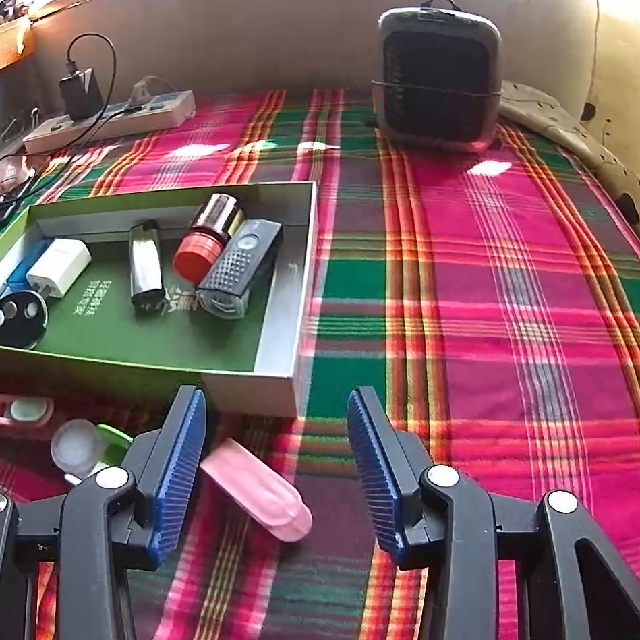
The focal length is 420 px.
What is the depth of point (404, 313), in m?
0.220
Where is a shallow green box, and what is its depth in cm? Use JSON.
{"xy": [97, 344], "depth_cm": 22.8}
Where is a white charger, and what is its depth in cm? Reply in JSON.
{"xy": [63, 262], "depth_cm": 26.1}
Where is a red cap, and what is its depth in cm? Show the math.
Position in the image: (198, 250)
Edges: (182, 276), (209, 235)
Apparent size = √((209 - 182)² + (276 - 235)²) = 49 px
Actual size ≈ 3.0 cm
Depth = focal length · actual size / apparent size = 420 · 3.0 / 49 = 25.7 cm
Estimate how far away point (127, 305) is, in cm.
25.0
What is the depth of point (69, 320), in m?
0.246
